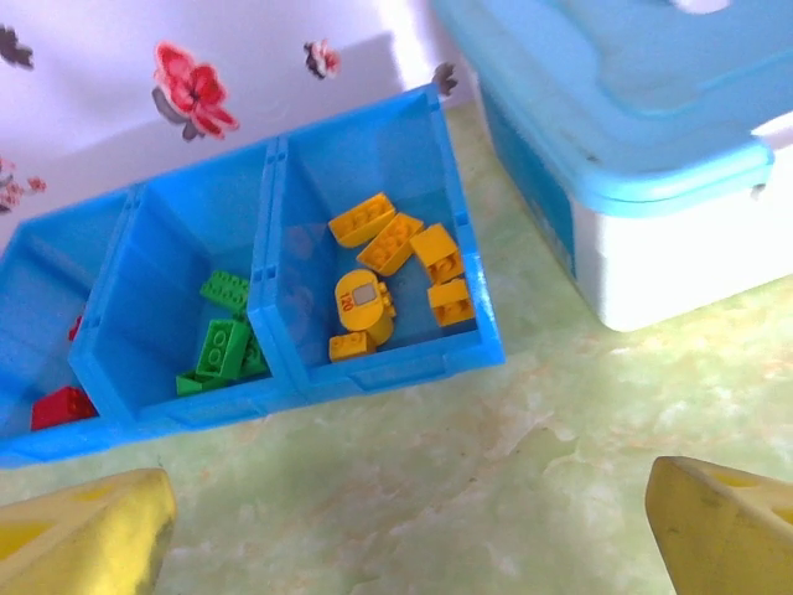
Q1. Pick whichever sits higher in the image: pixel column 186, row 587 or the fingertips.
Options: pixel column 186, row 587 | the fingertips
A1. the fingertips

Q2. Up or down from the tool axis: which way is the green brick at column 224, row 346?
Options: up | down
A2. down

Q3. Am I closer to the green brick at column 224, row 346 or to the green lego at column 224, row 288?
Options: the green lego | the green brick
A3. the green brick

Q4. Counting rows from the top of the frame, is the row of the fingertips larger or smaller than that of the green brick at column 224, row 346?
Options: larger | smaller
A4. larger

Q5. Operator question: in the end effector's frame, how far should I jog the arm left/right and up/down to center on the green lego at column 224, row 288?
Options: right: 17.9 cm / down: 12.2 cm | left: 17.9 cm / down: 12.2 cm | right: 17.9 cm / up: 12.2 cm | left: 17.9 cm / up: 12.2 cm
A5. left: 17.9 cm / down: 12.2 cm

